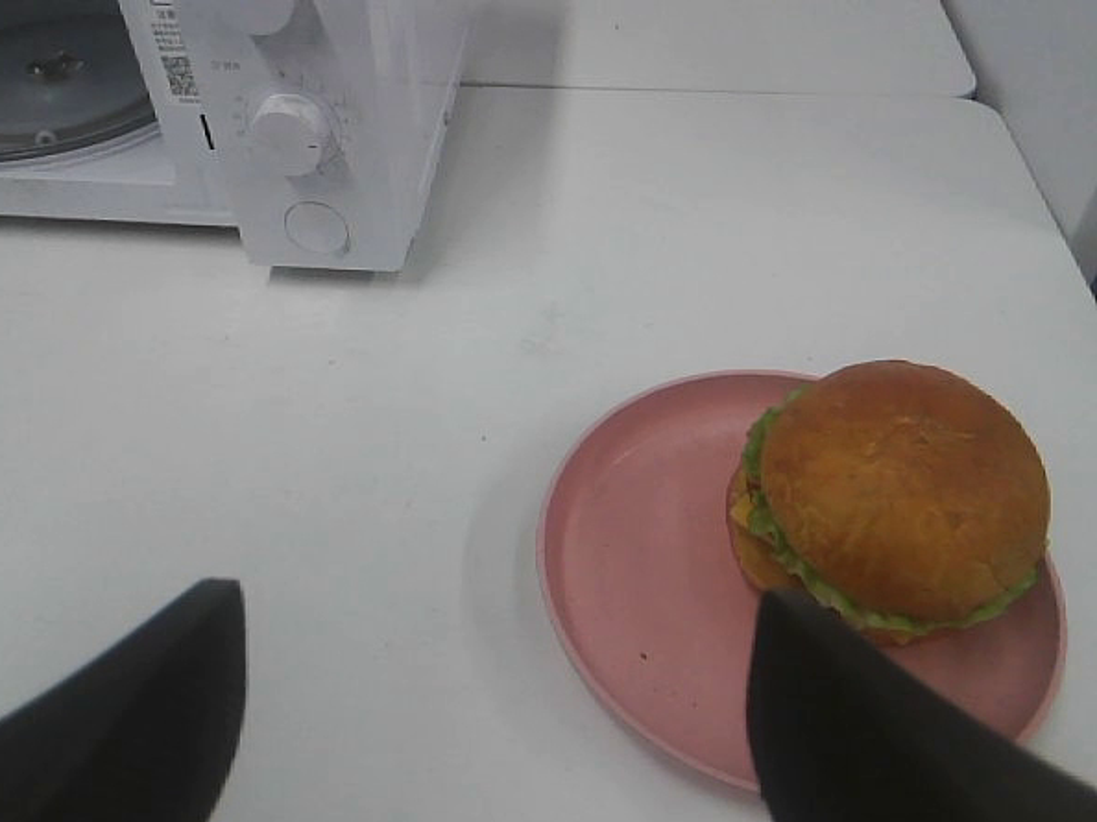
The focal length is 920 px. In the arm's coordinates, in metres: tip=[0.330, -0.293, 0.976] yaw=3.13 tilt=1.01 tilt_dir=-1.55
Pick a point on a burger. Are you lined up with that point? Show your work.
Burger: at (894, 495)
Where the gripper would land if it went straight down: below the picture
Error right in the picture ~ 0.115 m
Error up in the picture ~ 0.100 m
Picture right, in the arm's axes = (cos(yaw), sin(yaw)) = (cos(3.13), sin(3.13)) = (-1.000, 0.012)
Picture up, in the arm's axes = (-sin(yaw), cos(yaw)) = (-0.012, -1.000)
Move = error right * picture right + error up * picture up = 0.115 * (-1.000, 0.012) + 0.100 * (-0.012, -1.000) = (-0.116, -0.099) m
Goal = tip + move = (0.330, -0.293) + (-0.116, -0.099) = (0.214, -0.392) m
Distance to move = sqrt((-0.116)**2 + (-0.099)**2) = 0.153 m
Lined up (within 0.02 m)? 0.153 >= 0.02, so no
